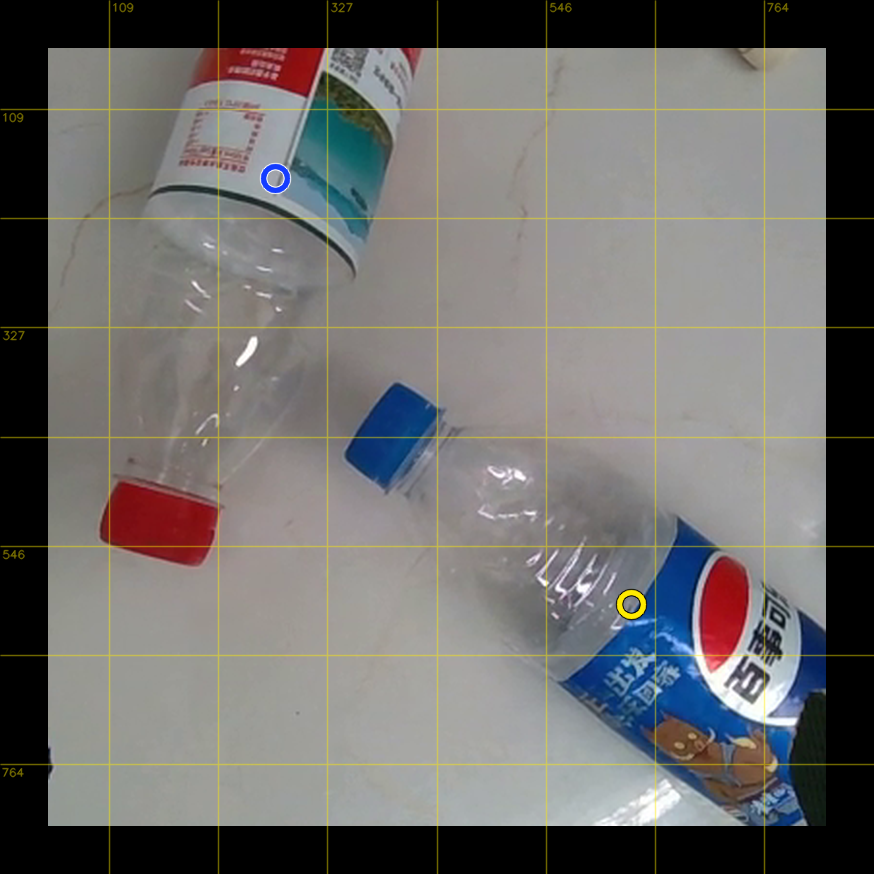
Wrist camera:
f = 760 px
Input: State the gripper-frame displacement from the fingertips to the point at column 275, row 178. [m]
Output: Move 0.038 metres to the left, 0.048 metres up and 0.155 metres forward.
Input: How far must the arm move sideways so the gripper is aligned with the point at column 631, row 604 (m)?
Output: For the point at column 631, row 604: 0.062 metres to the right.
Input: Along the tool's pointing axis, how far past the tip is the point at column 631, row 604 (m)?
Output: Approx. 0.104 metres.
